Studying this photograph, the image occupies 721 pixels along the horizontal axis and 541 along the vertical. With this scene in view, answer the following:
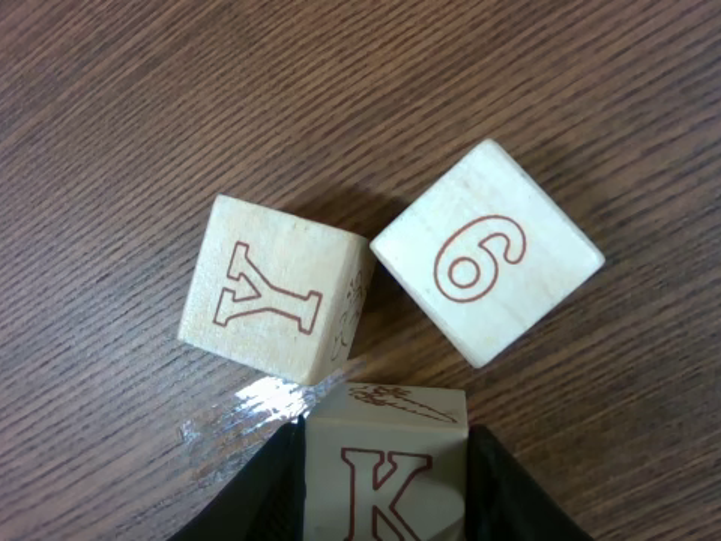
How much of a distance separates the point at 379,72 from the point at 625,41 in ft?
0.19

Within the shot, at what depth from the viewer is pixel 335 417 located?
89 mm

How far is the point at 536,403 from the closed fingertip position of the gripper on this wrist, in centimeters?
3.9

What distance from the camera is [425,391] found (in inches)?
4.38

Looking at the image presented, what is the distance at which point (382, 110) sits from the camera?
11.9 centimetres

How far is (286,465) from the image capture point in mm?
76

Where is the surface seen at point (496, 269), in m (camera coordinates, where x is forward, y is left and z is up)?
(0.084, -0.024, 0.000)

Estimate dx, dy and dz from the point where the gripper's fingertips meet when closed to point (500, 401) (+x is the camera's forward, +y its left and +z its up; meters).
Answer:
(0.017, -0.028, 0.004)

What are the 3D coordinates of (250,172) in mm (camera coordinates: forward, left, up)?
(127, 28, 25)

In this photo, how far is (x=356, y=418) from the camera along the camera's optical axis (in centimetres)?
8.8

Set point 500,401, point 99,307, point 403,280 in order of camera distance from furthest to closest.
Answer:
point 99,307 → point 500,401 → point 403,280

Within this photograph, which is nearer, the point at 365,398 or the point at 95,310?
the point at 365,398

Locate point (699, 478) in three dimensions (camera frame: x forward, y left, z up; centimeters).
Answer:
(10.2, -7.5, -4.6)

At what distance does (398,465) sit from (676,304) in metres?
0.07

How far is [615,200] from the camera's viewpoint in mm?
107

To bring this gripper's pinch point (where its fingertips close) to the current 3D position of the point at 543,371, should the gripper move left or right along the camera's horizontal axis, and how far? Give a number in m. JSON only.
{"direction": "right", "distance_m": 0.037}

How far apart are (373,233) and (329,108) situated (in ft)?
0.11

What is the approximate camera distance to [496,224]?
0.08 m

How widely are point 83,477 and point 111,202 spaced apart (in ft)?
0.25

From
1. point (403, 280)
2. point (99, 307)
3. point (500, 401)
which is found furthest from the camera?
point (99, 307)

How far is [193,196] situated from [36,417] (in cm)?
7.7

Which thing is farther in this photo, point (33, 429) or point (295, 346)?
point (33, 429)

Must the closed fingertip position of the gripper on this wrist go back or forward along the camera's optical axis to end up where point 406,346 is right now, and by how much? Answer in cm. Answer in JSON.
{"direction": "forward", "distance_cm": 2.2}

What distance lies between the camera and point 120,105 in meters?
0.14

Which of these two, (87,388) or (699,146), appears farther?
(87,388)

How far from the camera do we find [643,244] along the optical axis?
10.6 cm

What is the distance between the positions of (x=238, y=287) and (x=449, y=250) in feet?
0.13
